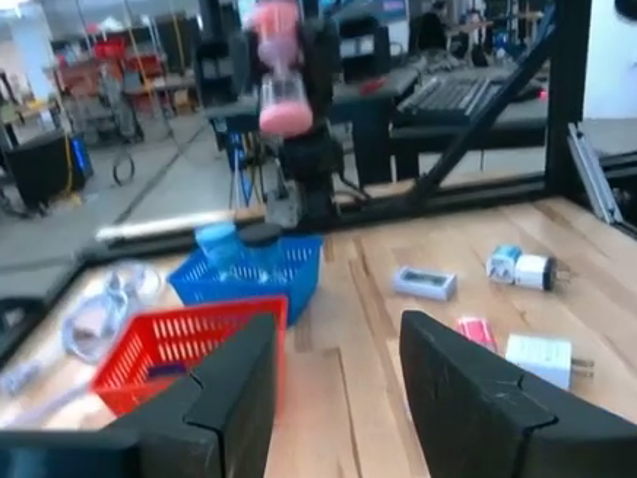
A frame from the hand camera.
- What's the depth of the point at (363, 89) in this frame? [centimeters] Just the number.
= 101.9
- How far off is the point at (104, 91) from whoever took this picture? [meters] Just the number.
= 4.632
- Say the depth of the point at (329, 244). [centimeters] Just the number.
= 66.9
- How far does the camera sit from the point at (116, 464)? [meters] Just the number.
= 0.034
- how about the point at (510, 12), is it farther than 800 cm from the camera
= no
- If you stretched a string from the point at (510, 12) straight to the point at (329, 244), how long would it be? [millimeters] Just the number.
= 4783
